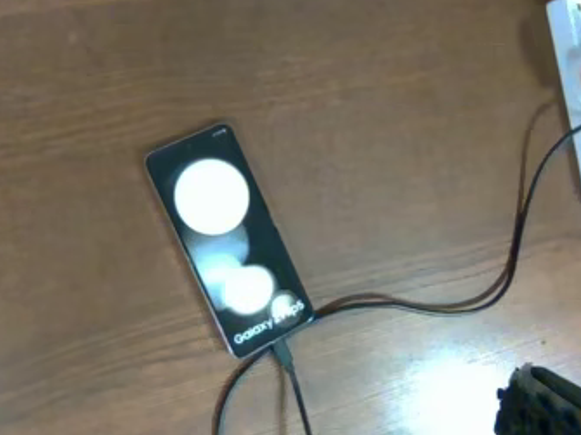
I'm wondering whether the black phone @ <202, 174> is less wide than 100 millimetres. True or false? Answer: True
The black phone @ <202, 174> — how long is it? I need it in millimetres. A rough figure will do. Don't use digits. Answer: One hundred sixty-four millimetres
